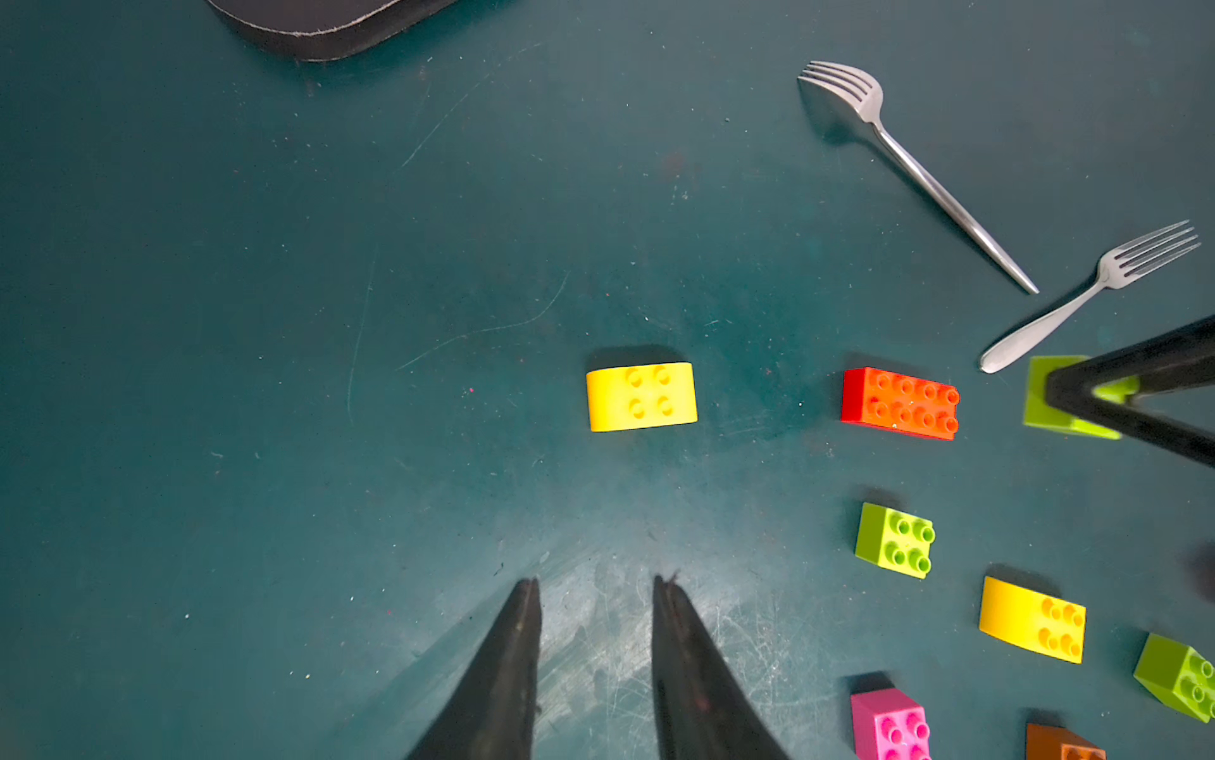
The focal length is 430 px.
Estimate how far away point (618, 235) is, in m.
0.26
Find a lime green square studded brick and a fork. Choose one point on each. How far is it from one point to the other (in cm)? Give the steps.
Lime green square studded brick: pixel (896, 536), depth: about 24.7 cm
Fork: pixel (841, 80), depth: about 28.7 cm
Difference across the image: about 27.3 cm
Depth difference = 28.7 - 24.7 = 4.0 cm
Distance = sqrt(difference across the image^2 + depth difference^2) = sqrt(27.3^2 + 4.0^2) = 27.6 cm
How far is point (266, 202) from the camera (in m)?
0.23
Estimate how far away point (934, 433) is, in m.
0.26
